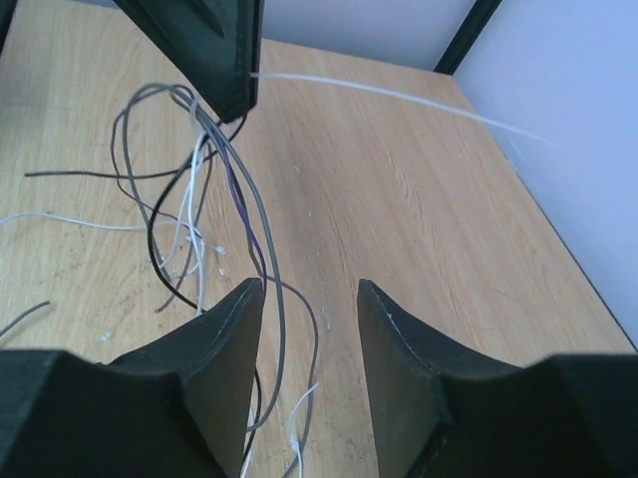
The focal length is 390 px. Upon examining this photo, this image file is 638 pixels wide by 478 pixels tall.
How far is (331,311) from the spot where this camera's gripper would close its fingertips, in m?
0.231

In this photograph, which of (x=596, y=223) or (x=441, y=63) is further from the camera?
(x=441, y=63)

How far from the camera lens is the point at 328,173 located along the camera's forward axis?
489mm

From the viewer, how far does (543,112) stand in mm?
634

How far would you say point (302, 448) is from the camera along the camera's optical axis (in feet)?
0.973

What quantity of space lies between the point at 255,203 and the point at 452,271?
24.0cm

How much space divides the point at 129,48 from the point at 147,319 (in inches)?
14.99

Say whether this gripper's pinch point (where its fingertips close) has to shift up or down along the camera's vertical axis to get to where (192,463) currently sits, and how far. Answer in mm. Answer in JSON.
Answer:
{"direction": "down", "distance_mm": 25}

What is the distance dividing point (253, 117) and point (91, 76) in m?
0.190

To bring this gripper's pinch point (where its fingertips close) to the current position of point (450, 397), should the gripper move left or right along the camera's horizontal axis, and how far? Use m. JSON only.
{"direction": "right", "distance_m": 0.021}

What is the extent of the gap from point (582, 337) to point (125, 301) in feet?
1.657

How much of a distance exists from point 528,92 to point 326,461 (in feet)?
2.153

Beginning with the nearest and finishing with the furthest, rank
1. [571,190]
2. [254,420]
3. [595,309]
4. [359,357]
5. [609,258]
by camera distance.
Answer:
1. [254,420]
2. [359,357]
3. [595,309]
4. [609,258]
5. [571,190]

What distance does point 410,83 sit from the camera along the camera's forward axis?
0.703 m

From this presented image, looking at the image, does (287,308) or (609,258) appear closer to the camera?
(287,308)

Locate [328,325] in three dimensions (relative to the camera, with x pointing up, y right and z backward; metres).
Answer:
(-0.078, 0.007, -0.365)

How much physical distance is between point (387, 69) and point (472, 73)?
19.4cm

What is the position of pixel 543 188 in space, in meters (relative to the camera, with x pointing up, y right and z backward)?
(0.086, 0.363, -0.634)

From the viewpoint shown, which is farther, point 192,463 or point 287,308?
point 287,308

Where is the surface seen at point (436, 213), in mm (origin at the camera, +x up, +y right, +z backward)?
(36, 150, -512)

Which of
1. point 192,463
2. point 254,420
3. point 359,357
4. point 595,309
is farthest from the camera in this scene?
point 595,309

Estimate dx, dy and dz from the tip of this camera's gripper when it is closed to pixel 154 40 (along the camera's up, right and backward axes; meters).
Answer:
(0.100, -0.063, -0.009)

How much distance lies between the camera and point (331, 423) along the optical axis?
1.031 feet

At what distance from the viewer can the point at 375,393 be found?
4.25 inches

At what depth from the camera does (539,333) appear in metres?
0.450

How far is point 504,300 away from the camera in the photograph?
461 millimetres

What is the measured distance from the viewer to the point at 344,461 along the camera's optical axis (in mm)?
301
